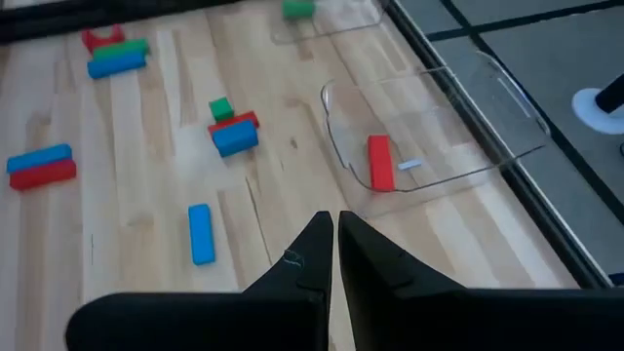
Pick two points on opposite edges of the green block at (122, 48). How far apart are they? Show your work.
Actual span ≈ 9.1 cm
Opposite edges: (93, 51), (147, 46)
Span in pixels = sqrt((147 - 93)^2 + (51 - 46)^2) = 54 px
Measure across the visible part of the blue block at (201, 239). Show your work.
Actual span ≈ 7.6 cm
Opposite edges: (198, 205), (204, 263)
Span in pixels = sqrt((204 - 198)^2 + (263 - 205)^2) = 58 px
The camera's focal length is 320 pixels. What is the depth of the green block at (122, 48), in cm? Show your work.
Depth = focal length * actual span / span in pixels = 320 * 9.1 / 54 = 53.9 cm
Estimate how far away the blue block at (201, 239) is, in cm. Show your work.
Depth = focal length * actual span / span in pixels = 320 * 7.6 / 58 = 41.9 cm
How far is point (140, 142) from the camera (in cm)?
47.6
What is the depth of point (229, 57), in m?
0.569
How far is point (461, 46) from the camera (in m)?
1.870
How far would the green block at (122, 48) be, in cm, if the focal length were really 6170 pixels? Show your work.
Depth = focal length * actual span / span in pixels = 6170 * 9.1 / 54 = 1039.8 cm
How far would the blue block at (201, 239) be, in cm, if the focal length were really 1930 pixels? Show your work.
Depth = focal length * actual span / span in pixels = 1930 * 7.6 / 58 = 252.9 cm
